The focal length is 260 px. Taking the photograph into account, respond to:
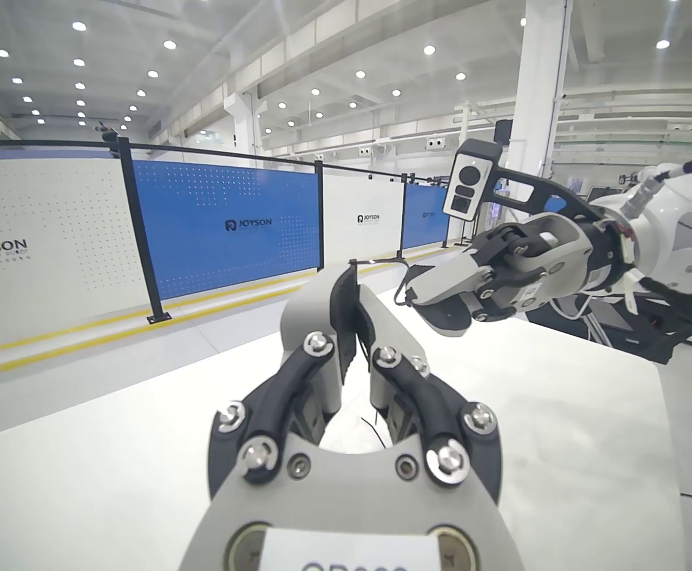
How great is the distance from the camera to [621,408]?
1.080 ft

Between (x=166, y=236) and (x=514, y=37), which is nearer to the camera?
(x=166, y=236)

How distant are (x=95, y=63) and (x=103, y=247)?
4.59 meters

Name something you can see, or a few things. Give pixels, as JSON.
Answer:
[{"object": "zip tie", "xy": [378, 261]}]

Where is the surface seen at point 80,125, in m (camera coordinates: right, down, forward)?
(-5.549, -3.305, 4.808)

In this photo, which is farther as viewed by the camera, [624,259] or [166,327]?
[166,327]

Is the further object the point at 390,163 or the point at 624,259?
the point at 390,163

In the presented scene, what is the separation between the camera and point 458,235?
4495 mm

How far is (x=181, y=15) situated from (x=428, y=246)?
482.7 cm

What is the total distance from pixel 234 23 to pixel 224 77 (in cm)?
110.8

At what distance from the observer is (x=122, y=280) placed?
165.4 cm

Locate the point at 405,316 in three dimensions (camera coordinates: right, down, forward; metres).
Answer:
(0.128, 0.071, 0.604)

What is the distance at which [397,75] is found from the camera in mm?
4366

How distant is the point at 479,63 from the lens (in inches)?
158.65

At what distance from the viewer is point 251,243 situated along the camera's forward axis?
222.2 centimetres

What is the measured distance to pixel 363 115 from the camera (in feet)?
17.61

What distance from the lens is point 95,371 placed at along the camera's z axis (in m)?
1.29

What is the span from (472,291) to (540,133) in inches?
170.86
